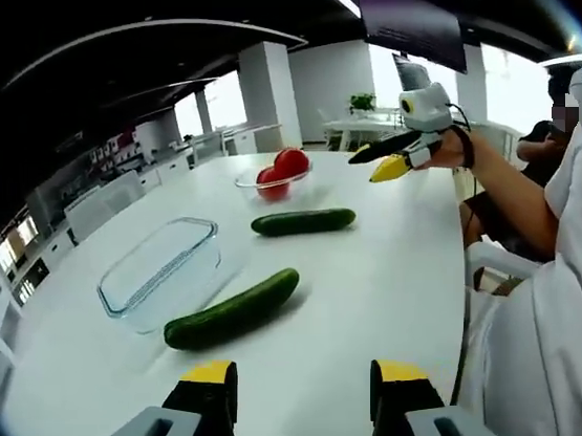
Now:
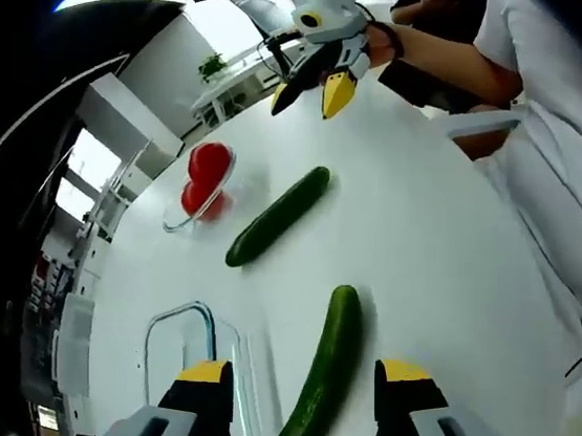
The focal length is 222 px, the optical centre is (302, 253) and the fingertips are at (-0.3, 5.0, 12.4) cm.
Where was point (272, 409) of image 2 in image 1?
[196, 308]
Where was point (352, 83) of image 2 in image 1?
[406, 167]
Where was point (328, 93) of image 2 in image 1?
[382, 165]
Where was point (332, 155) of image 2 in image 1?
[373, 212]
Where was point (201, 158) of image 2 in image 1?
[289, 156]
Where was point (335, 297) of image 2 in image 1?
[283, 271]
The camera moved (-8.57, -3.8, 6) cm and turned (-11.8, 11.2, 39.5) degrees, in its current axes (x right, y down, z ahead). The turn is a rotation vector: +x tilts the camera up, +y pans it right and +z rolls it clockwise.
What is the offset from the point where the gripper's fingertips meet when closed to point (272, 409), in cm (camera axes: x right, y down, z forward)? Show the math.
Same point in image 1: (196, 308)
Lens distortion: large, but it mostly cancels out here
Without the rotation = (196, 308) rotated by (11.8, -11.2, -39.5) degrees = (198, 338)
Shift in x = 198 − 272 = -74 px
Pixels from centre = 198 − 302 = -104 px
Depth = (focal length × move right − pixels from centre × move ahead) ÷ shift = (222 × (-8.57) − (-104) × 6) ÷ (-74) = (-1902.54 − (-624)) ÷ (-74) = -1278.54 ÷ (-74) = 17.3 cm
Right of the camera ≈ -2.9 cm
Down from the camera ≈ 15.0 cm
Offset = (right, down, depth) − fingertips = (-2.9, 15.0, 17.3) − (-0.3, 5.0, 12.4) = (-2.6, 10.0, 4.9) cm
Between the fingers? no
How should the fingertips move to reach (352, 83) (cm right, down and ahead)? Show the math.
Same point in image 1: (406, 167)
Lens distortion: too large to triangulate
Depth ≈ 18.3 cm
Right of the camera ≈ 5.4 cm
Down from the camera ≈ -18.3 cm
Offset = (right, down, depth) − fingertips = (5.4, -18.3, 18.3) − (-0.3, 5.0, 12.4) = (5.7, -23.3, 5.9) cm
Between the fingers? no
